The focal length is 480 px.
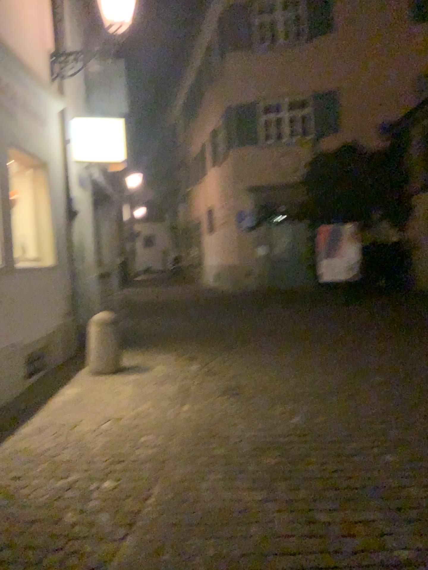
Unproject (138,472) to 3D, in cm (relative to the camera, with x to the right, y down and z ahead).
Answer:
(-49, 126, 309)

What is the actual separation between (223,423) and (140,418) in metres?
0.72

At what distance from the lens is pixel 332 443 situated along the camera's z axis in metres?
3.53

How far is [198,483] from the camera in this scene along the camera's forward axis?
116 inches

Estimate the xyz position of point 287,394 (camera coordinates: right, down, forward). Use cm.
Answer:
(74, 115, 471)

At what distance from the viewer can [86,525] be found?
2498 mm

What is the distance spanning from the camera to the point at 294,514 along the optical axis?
259cm

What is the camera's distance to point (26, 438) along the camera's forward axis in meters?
3.69

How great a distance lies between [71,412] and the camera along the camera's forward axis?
430 centimetres

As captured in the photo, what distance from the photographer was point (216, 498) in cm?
275

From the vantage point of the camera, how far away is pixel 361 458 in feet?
10.7

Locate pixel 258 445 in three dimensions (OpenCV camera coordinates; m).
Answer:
(0.33, 1.22, 3.49)

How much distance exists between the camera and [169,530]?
2.45 metres

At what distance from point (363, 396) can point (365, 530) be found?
2313 millimetres
